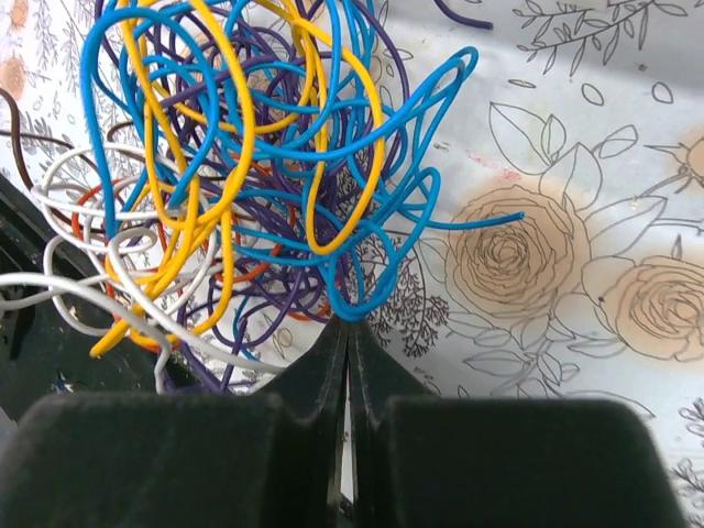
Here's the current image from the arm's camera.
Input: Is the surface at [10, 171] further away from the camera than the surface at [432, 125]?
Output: Yes.
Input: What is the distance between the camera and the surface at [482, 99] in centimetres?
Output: About 12.8 cm from the camera.
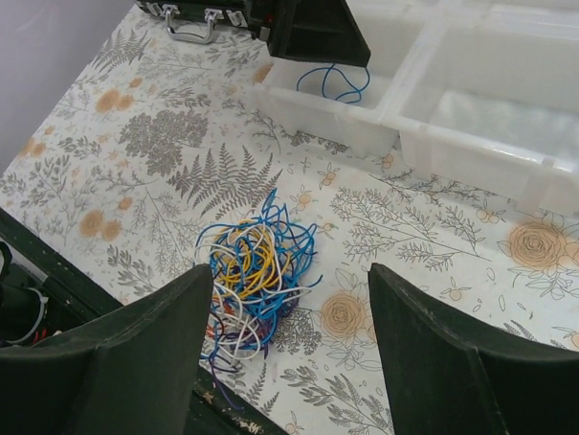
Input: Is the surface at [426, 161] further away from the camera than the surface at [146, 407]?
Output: Yes.
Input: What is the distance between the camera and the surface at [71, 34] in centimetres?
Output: About 68.3 cm from the camera.
